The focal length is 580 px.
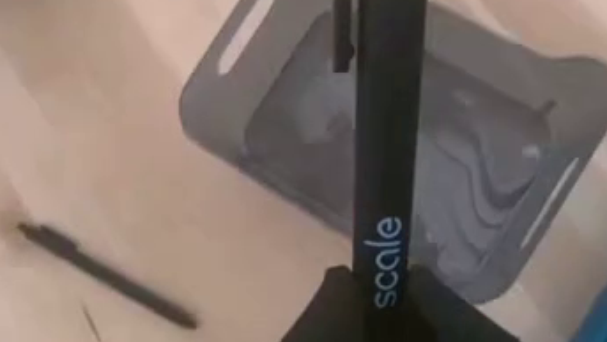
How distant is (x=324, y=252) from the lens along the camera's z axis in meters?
0.366

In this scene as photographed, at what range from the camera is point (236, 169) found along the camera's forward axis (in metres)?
0.386

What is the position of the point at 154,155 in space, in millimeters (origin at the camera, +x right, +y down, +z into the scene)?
(-102, -10, 399)

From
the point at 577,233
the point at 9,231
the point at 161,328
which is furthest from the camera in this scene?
the point at 9,231

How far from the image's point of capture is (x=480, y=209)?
35.3cm

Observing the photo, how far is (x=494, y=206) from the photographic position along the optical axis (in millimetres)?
352

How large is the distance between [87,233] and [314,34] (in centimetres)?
20.6

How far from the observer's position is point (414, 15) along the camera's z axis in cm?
8.2

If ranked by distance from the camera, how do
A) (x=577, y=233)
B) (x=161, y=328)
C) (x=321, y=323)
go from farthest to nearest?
(x=161, y=328), (x=577, y=233), (x=321, y=323)

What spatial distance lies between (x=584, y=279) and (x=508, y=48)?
0.143m

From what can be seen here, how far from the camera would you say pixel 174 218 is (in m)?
0.388

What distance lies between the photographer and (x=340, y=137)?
0.379m

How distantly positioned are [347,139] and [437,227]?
0.267ft

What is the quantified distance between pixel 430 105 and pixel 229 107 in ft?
0.422

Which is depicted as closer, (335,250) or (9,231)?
(335,250)

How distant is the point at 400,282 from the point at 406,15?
4.2 centimetres

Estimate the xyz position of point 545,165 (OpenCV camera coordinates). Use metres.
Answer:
(0.149, -0.003, 0.348)

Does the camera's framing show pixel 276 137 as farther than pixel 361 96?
Yes

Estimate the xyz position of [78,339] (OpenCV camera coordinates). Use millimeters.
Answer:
(-150, 113, 383)

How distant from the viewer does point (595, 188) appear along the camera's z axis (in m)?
0.344

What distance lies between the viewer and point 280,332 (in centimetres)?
36.1

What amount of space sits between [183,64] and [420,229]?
0.651 feet

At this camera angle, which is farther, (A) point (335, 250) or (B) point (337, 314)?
(A) point (335, 250)
